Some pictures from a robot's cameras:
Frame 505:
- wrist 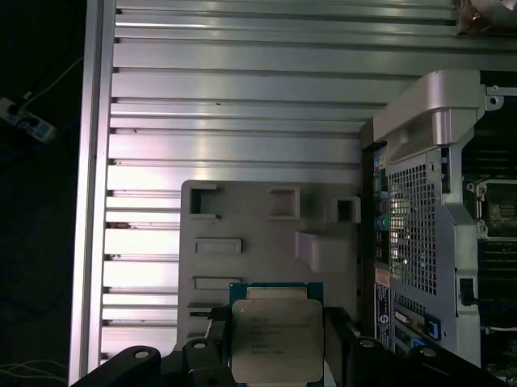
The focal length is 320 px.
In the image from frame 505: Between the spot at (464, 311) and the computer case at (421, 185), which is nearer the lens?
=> spot at (464, 311)
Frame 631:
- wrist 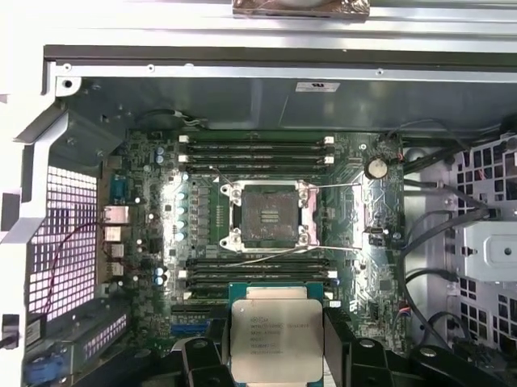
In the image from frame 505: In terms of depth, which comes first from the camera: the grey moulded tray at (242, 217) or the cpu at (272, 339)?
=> cpu
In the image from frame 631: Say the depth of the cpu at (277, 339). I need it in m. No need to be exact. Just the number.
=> 0.14
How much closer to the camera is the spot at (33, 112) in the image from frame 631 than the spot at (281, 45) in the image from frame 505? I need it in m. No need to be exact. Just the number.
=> 0.23
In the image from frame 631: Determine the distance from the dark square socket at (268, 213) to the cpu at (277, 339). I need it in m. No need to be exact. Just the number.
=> 0.20
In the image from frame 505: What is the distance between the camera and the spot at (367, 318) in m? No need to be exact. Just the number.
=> 0.38
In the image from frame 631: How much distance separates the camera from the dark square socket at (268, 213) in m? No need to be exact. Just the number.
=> 0.33
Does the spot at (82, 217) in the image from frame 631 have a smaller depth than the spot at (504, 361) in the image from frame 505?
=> Yep
